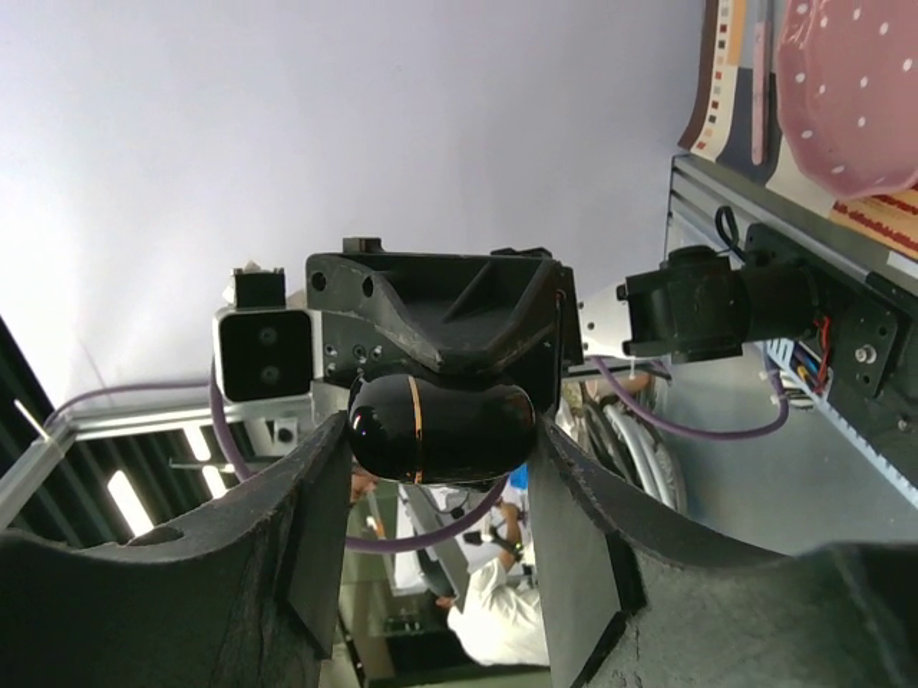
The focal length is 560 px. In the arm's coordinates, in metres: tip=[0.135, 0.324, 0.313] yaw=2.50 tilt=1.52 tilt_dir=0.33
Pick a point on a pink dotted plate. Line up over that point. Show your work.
Pink dotted plate: at (846, 101)
Spot straight below the gripper: right of the image
Error right in the image ≈ -0.100 m
Error up in the image ≈ -0.272 m
Image right, in the arm's axes = (cos(yaw), sin(yaw)) = (cos(2.50), sin(2.50)) = (-0.801, 0.598)
Image up, in the arm's axes = (-sin(yaw), cos(yaw)) = (-0.598, -0.801)
Move = error right * image right + error up * image up = -0.100 * (-0.801, 0.598) + (-0.272) * (-0.598, -0.801) = (0.243, 0.158) m
New position = tip + move = (0.135, 0.324) + (0.243, 0.158) = (0.378, 0.482) m
Length of the move = sqrt(0.243^2 + 0.158^2) = 0.290 m
Already lined up (within 0.02 m)? 0.290 >= 0.02, so no
